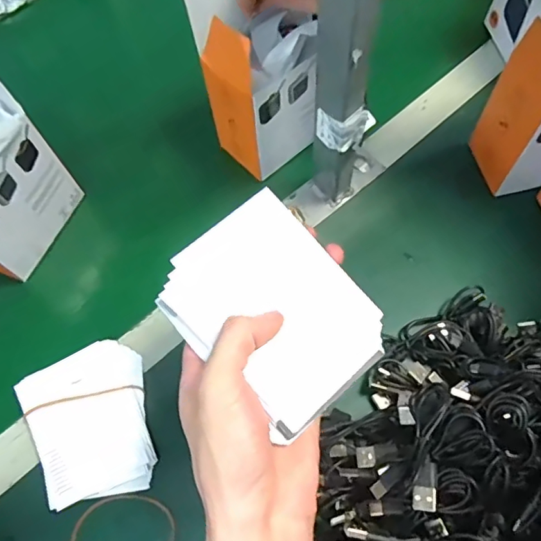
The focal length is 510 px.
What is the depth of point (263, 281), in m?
0.275
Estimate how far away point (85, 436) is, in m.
0.385
